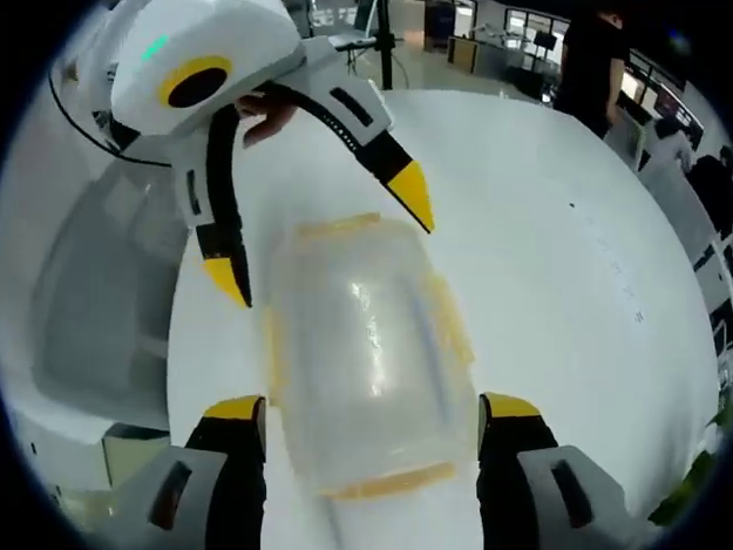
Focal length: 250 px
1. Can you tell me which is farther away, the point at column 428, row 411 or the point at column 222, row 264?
The point at column 428, row 411, it's more distant.
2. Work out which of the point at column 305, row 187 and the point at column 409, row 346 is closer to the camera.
It's the point at column 409, row 346.
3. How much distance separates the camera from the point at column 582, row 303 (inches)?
8.2 in, roughly.
